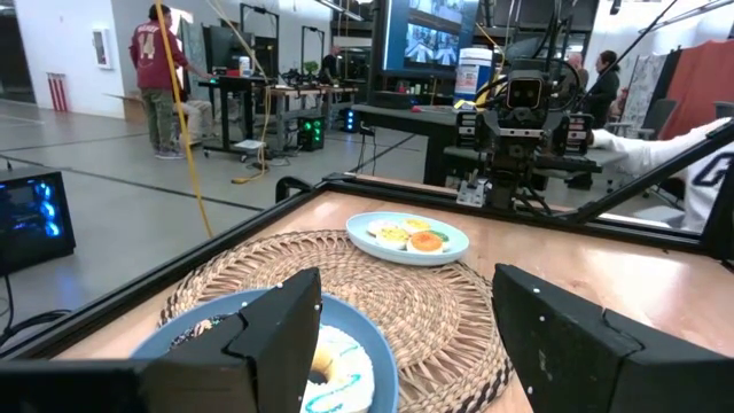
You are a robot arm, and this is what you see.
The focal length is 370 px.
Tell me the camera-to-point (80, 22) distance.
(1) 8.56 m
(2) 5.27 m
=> 2
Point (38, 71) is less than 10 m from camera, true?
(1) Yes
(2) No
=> 1
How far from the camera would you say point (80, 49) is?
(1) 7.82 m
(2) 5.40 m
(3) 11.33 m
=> 2
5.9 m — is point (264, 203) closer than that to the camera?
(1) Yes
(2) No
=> 1
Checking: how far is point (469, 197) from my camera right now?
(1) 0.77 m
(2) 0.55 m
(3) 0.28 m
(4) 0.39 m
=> 1
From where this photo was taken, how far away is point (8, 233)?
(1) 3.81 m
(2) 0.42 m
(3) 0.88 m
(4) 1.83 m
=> 4
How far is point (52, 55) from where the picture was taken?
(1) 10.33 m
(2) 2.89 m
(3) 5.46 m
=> 3
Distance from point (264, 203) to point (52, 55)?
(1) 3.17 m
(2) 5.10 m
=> 2
